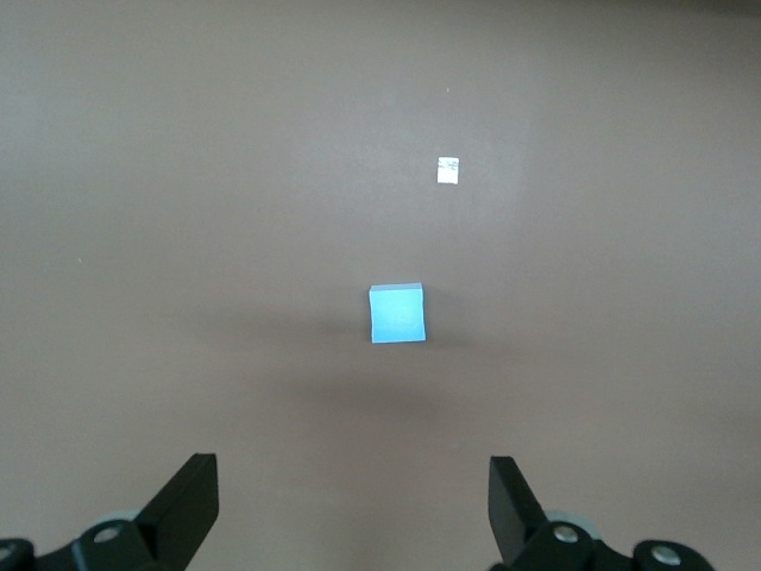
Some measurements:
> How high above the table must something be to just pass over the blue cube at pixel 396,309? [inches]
2 inches
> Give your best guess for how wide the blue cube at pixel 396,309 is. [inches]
2 inches
